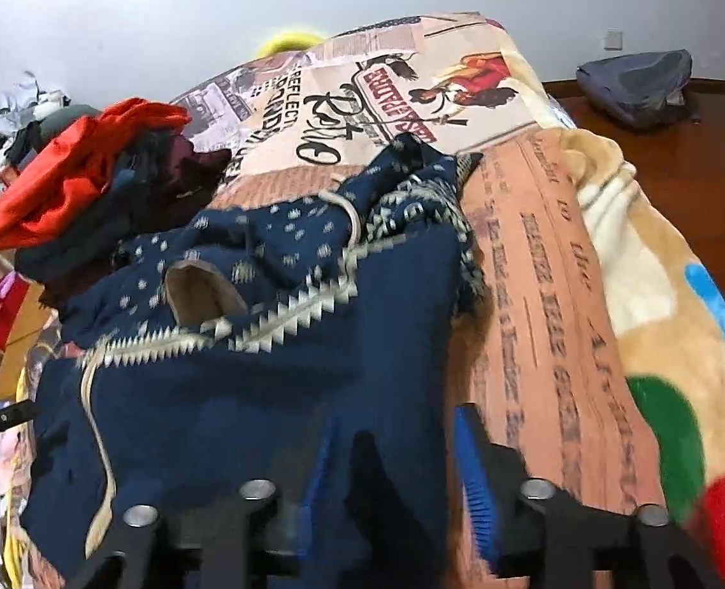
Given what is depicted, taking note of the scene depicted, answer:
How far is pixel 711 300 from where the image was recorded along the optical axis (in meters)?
0.185

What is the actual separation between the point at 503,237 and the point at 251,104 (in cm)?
62.2

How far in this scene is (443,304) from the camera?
6.01 inches

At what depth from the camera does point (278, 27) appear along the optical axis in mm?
1189

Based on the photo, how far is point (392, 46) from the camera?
1.949 ft

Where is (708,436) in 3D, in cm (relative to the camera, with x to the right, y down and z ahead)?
(16.6, 6.6, 12.4)

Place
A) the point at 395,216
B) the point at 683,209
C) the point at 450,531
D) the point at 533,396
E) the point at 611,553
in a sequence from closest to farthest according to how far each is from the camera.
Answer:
the point at 611,553 < the point at 450,531 < the point at 533,396 < the point at 395,216 < the point at 683,209

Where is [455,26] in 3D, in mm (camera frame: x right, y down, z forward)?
(158, -496, 585)

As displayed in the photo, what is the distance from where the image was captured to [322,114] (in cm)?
55.6

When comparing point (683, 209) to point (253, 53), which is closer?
point (683, 209)

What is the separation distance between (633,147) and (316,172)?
45.28 inches

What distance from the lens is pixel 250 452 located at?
14.9 centimetres

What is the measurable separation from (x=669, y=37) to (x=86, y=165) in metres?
1.875

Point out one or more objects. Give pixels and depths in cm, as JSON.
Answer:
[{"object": "grey bag", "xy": [633, 83], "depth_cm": 92.6}, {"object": "printed orange blanket", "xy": [557, 305], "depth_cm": 17.7}]

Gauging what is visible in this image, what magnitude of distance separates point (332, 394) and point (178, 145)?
43.3 cm

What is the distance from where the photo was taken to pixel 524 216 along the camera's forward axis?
23.3cm

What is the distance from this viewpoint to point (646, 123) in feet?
3.206

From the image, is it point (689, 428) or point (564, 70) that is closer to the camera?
point (689, 428)
